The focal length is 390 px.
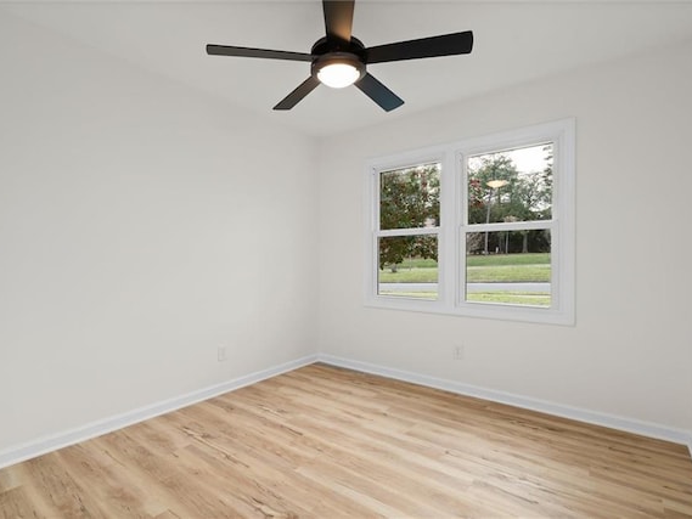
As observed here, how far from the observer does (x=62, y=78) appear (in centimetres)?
238

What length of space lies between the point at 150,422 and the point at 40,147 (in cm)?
197

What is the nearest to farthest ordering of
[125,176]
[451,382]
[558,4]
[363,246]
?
1. [558,4]
2. [125,176]
3. [451,382]
4. [363,246]

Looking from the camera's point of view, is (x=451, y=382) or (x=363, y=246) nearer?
(x=451, y=382)

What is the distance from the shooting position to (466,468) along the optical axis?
2.23m

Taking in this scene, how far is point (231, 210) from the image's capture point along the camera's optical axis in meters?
3.47

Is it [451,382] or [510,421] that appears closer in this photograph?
[510,421]

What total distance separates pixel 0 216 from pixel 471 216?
3.38m

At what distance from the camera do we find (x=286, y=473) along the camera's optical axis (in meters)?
2.16

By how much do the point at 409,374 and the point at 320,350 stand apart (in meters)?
1.14

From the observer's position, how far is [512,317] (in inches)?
126

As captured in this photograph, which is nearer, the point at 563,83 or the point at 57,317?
the point at 57,317

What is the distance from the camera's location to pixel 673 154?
2565mm

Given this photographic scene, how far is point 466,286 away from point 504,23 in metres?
2.05

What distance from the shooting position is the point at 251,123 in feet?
11.9

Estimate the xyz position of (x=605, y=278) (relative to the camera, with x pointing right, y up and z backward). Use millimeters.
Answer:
(1824, -137, -2795)

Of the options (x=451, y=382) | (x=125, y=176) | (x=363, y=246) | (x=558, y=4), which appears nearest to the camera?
(x=558, y=4)

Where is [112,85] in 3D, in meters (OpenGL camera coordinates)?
(-1.61, 1.20, -2.62)

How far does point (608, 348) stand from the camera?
2.78 metres

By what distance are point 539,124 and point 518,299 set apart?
140 centimetres

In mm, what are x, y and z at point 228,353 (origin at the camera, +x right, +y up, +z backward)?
(-1057, -837, -3440)

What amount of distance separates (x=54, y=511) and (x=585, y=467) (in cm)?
278

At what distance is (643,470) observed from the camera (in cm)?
221
